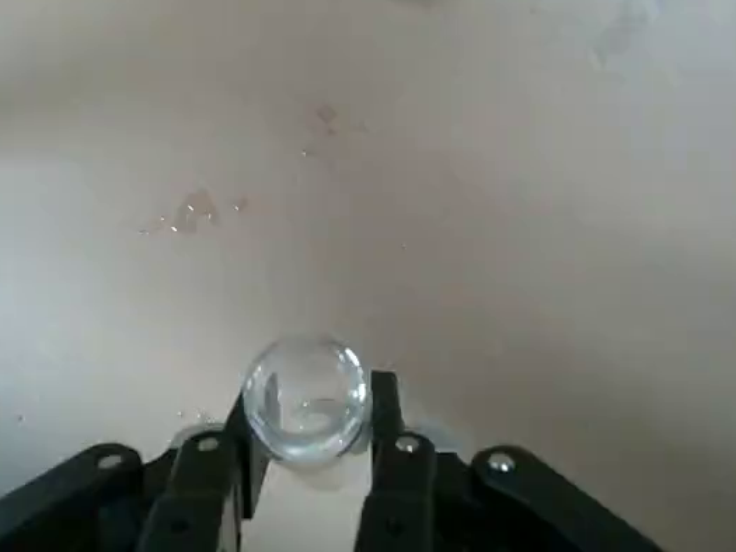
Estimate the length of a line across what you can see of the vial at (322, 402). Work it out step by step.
Real size: about 3.0 cm
Edge pixels: (243, 402), (370, 402)
Size in the image = 370 - 243 = 127 px
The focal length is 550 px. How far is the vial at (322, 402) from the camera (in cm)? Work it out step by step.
Depth = focal length * real size / size in the image = 550 * 3.0 / 127 = 13.0 cm
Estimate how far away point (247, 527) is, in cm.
31.6
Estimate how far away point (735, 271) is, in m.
0.292
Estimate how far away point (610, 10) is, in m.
0.313
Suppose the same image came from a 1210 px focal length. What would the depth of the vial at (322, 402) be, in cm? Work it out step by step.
Depth = focal length * real size / size in the image = 1210 * 3.0 / 127 = 28.6 cm
